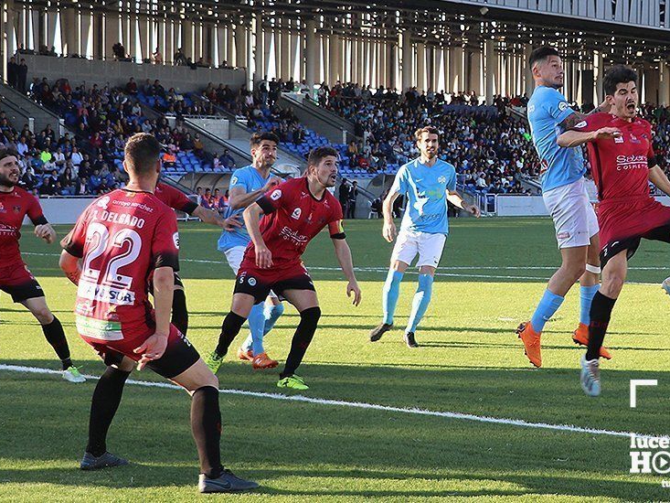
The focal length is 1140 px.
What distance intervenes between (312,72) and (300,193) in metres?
49.8

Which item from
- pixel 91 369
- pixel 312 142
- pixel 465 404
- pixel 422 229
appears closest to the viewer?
pixel 465 404

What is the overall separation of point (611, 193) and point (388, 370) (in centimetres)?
232

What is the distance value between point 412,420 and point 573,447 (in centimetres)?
120

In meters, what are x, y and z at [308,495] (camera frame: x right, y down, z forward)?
(-0.13, 1.18, 5.55)

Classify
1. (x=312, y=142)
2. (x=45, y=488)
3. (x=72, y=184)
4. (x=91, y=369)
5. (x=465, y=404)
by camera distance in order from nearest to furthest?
1. (x=45, y=488)
2. (x=465, y=404)
3. (x=91, y=369)
4. (x=72, y=184)
5. (x=312, y=142)

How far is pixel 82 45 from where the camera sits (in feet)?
182

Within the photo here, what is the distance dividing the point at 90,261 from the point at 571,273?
14.9 ft

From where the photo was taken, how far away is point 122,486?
5.72 m

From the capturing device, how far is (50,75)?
48.9m

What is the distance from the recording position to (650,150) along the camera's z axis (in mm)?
8673

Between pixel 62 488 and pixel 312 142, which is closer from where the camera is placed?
pixel 62 488

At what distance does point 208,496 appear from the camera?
18.1 ft

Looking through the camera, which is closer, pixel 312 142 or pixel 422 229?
pixel 422 229

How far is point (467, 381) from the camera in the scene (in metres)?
8.72

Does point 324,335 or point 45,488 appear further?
point 324,335

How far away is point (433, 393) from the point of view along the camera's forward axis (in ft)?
27.0

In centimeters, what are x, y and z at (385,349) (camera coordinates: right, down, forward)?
(47, 91, 1060)

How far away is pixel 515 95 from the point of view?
247 feet

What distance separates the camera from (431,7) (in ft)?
181

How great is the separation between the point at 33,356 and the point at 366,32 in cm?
5810

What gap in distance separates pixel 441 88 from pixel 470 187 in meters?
22.1

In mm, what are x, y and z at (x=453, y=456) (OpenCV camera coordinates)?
(653, 1128, 6270)
